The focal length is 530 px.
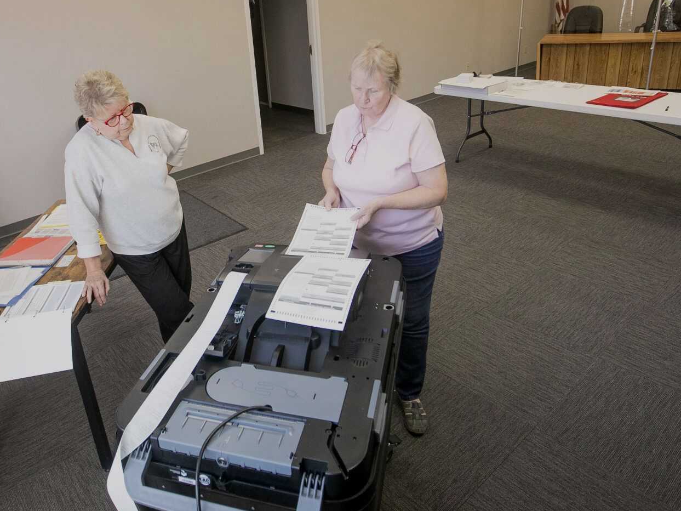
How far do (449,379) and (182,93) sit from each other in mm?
3495

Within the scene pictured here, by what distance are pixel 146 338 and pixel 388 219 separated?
1593mm

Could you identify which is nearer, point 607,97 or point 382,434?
point 382,434

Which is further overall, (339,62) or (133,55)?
(339,62)

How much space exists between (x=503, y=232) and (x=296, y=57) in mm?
3815

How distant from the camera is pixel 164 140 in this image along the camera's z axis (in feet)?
6.27

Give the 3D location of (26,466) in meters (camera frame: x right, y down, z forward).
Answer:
(-1.17, 0.79, 2.03)

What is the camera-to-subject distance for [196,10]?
4.44m

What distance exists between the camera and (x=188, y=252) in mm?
2144

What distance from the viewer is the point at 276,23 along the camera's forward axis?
249 inches

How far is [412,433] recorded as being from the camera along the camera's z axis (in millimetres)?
2028

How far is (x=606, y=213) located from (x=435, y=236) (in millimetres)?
2484

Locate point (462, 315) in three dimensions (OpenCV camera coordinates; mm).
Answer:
(616, 301, 2716)

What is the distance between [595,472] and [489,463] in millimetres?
355

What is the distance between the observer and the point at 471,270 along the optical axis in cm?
311

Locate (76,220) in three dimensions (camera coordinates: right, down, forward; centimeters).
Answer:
(-83, -11, 168)

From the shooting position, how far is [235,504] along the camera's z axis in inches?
35.2

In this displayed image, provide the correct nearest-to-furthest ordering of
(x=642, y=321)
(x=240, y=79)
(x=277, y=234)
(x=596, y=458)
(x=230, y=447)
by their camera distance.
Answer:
(x=230, y=447) < (x=596, y=458) < (x=642, y=321) < (x=277, y=234) < (x=240, y=79)

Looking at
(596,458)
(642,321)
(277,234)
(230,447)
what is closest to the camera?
(230,447)

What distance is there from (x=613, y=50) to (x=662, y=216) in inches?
150

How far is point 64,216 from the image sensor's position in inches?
89.6

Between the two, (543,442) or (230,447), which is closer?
(230,447)

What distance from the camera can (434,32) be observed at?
21.8ft
